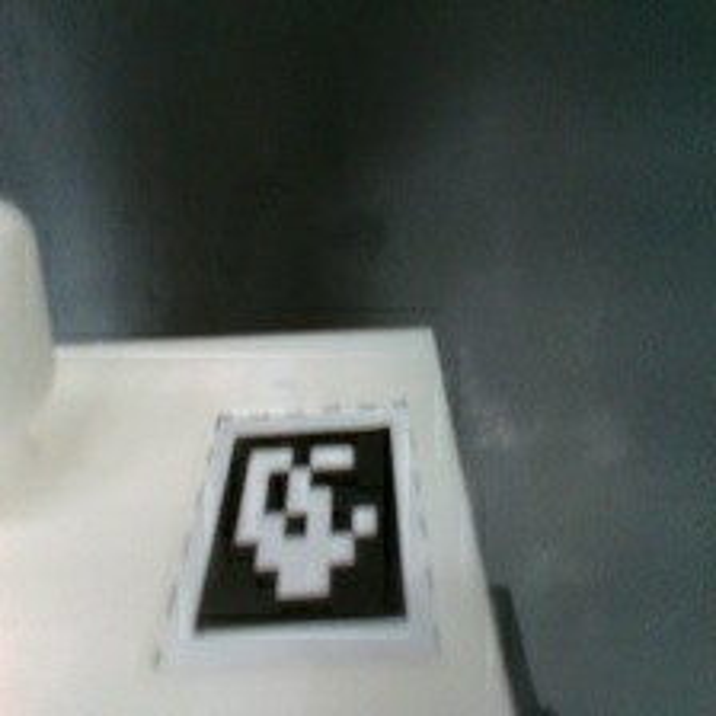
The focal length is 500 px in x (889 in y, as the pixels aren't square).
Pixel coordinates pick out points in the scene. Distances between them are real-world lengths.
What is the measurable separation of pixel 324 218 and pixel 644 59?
78 millimetres

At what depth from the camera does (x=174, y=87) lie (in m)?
0.124

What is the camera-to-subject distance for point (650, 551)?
0.148 metres

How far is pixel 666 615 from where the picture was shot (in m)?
0.153

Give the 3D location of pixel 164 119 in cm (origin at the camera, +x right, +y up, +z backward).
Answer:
(-4.9, 3.2, -12.6)

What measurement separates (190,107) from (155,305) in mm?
33

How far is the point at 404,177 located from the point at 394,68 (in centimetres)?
1.5

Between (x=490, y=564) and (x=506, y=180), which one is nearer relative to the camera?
(x=506, y=180)

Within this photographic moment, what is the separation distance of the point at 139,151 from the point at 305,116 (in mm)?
43

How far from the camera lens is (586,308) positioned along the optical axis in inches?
5.20

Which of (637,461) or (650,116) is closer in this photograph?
(650,116)

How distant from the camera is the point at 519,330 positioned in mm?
134

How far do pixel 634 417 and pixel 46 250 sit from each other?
161mm

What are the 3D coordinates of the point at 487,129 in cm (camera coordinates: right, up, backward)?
(3.0, 3.0, -12.3)

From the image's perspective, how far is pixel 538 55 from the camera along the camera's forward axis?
11.8 centimetres

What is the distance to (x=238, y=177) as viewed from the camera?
0.421 ft

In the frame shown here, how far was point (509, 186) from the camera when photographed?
126 mm

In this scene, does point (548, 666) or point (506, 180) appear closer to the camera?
point (506, 180)

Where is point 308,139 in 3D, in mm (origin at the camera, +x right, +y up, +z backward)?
(-14, 30, -125)

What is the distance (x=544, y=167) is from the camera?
124 mm

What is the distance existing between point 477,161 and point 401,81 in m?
0.022
